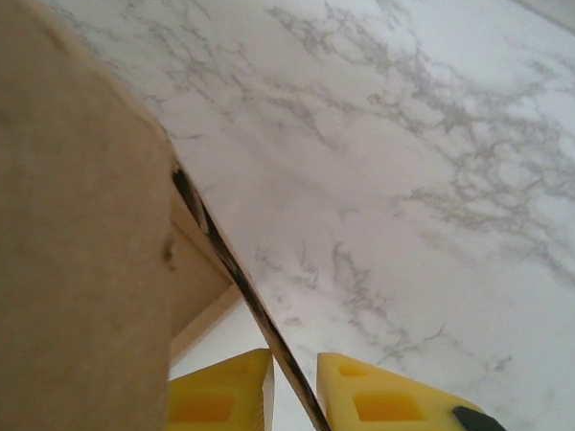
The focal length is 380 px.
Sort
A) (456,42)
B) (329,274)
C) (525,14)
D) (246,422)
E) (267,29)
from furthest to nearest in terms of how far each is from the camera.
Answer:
(525,14) > (456,42) > (267,29) > (329,274) > (246,422)

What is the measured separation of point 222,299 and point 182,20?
227 mm

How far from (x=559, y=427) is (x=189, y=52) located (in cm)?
38.4

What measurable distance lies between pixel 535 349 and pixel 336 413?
0.899 ft

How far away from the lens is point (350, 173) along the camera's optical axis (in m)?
0.29

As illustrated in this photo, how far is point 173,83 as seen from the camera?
28.9cm

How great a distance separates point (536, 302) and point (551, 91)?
0.21 meters

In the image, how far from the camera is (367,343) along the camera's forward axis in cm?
24.8

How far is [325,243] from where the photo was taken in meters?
0.27

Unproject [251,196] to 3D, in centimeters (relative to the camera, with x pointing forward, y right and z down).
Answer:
(26.9, -2.5, -1.3)

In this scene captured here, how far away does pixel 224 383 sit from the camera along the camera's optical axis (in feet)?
0.24

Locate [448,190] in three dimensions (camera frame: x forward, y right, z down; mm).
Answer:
(298, 128, -20)

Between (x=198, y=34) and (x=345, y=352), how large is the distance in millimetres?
269

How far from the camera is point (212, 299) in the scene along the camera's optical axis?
0.24 m

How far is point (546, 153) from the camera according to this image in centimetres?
32.7

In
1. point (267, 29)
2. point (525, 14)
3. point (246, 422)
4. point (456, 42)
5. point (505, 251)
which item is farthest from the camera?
point (525, 14)

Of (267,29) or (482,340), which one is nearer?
(482,340)

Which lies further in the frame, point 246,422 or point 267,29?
point 267,29

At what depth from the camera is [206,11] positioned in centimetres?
31.6

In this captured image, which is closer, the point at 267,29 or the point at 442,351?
the point at 442,351

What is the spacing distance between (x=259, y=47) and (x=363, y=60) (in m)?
0.09

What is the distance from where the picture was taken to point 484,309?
10.61 inches

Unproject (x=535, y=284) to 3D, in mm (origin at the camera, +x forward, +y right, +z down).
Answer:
(283, 190, 53)
